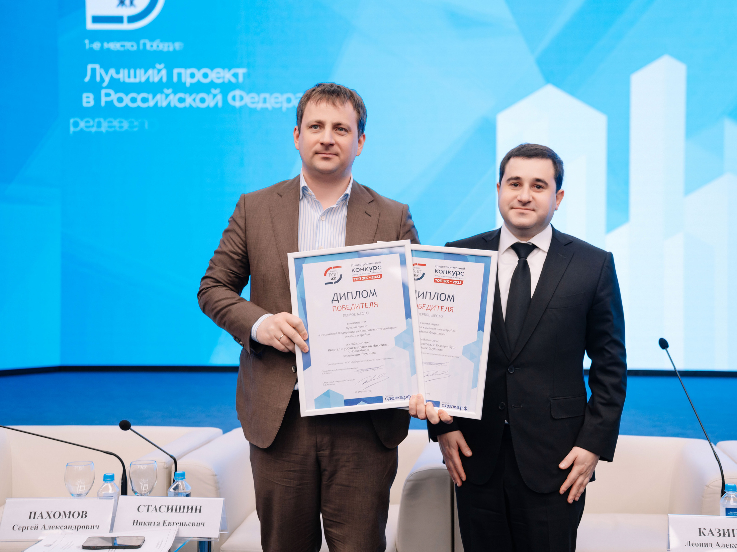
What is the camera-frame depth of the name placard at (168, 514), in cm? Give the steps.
Edge pixels: (115, 513), (221, 519)
True size across the line of sight ~ 29.3 cm
Size in pixels = sqrt((221 - 115)**2 + (519 - 513)**2) = 106 px
Focal length ~ 1070 px
Distance from the camera = focal length * true size / size in pixels = 1070 * 29.3 / 106 = 295.8 cm
